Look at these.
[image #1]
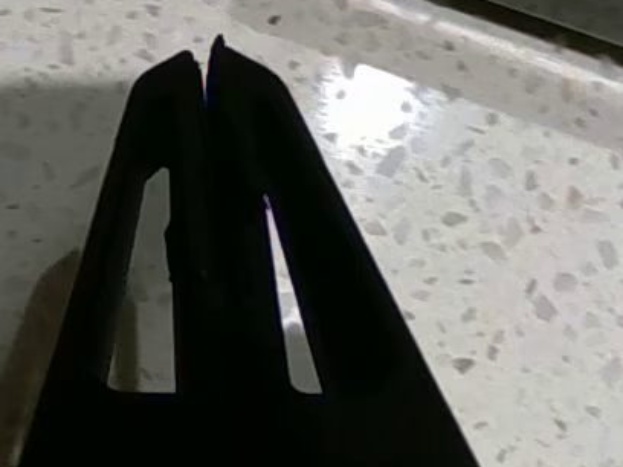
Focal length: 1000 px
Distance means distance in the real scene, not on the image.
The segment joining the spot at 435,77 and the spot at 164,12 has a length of 57mm.
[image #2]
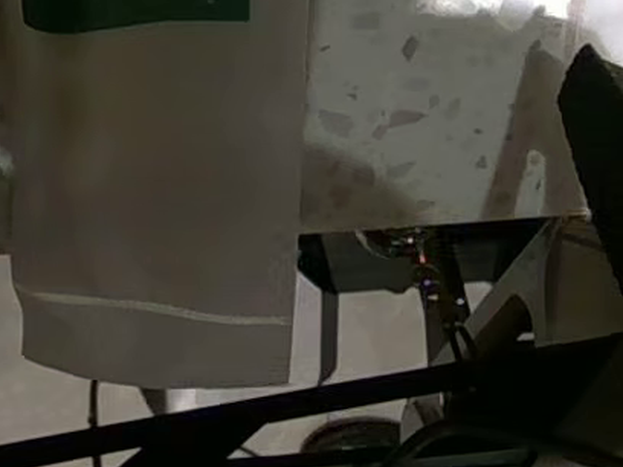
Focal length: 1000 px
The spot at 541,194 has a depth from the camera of 156mm.
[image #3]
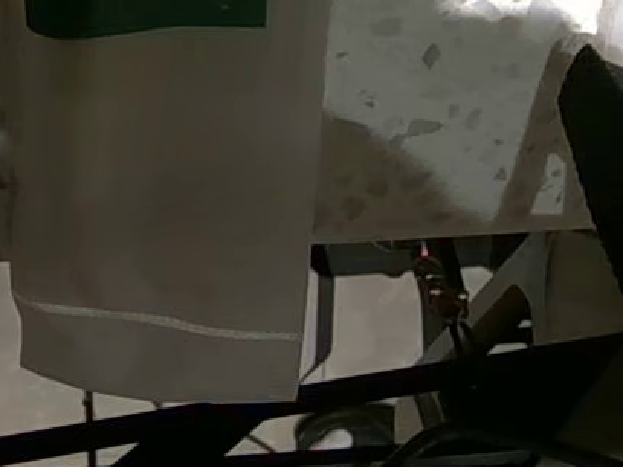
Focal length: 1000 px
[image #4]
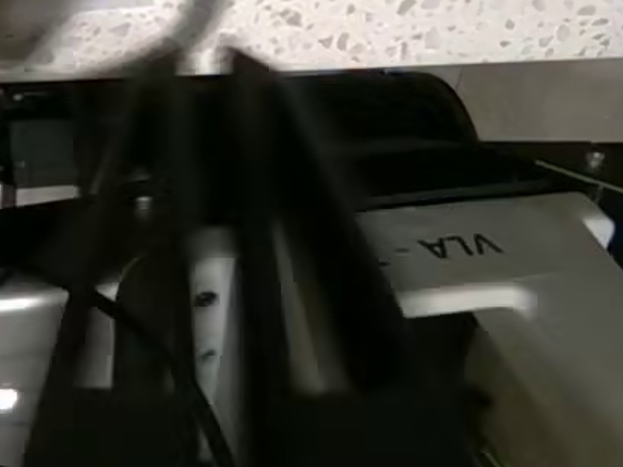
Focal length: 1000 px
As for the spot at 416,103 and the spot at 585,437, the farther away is the spot at 416,103.
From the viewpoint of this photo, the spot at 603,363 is 401mm away.
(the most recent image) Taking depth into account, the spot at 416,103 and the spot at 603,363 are 177mm apart.
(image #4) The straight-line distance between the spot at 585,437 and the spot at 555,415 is 15mm.
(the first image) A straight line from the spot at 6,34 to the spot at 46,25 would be 8mm long.
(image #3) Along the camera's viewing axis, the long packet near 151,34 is 112mm out.
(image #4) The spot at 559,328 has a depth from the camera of 411mm.
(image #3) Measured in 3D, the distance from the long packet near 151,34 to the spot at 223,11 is 9mm.
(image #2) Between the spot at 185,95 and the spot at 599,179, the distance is 55mm.
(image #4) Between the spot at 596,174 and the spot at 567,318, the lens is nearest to the spot at 567,318.
